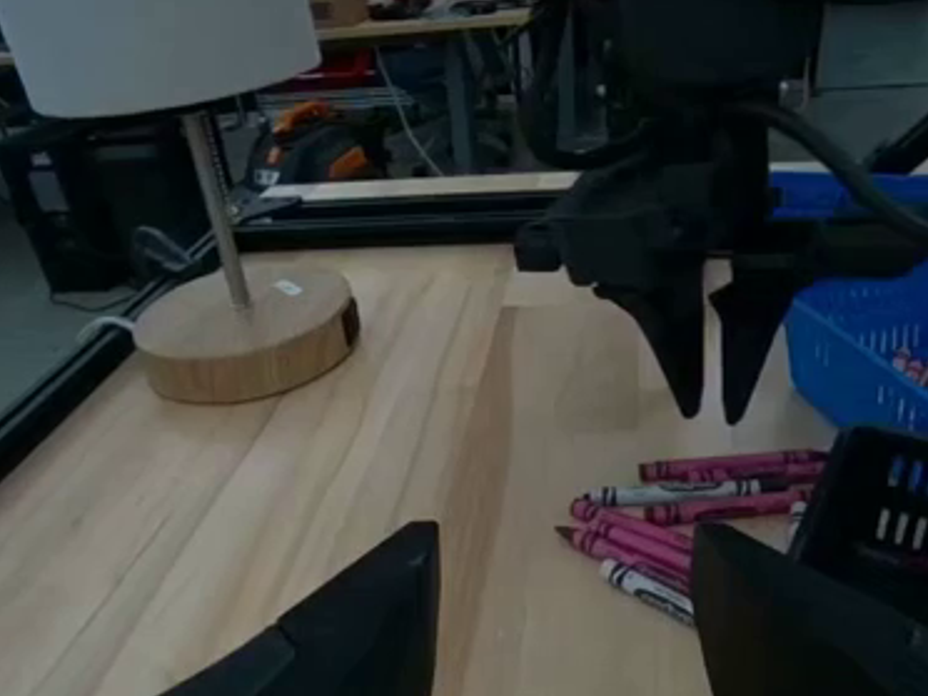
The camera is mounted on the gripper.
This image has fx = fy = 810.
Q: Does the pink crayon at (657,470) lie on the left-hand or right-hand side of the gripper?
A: right
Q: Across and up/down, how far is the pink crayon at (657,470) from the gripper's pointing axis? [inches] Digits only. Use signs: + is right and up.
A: 3, -4
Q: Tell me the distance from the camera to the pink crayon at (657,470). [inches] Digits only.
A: 15
